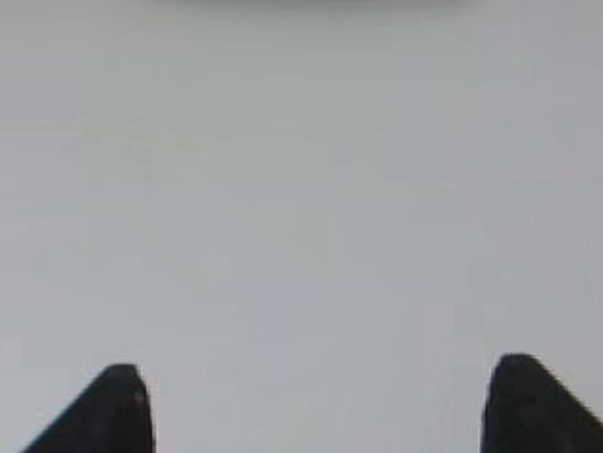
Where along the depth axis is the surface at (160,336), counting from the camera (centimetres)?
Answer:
37.7
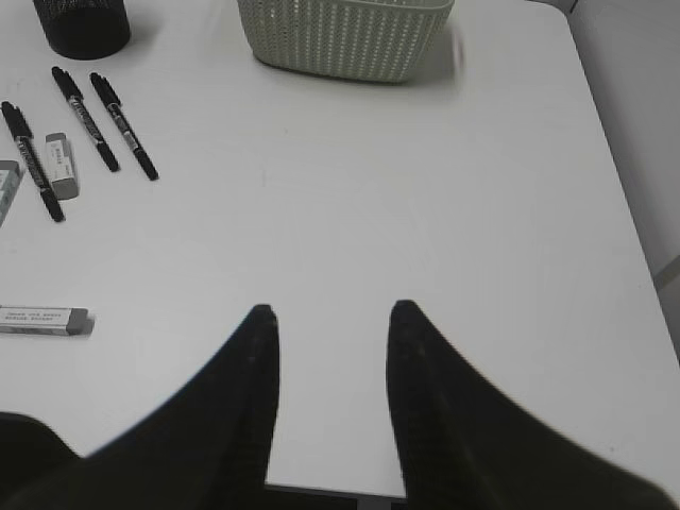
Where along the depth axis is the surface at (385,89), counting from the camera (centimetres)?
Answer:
50.5
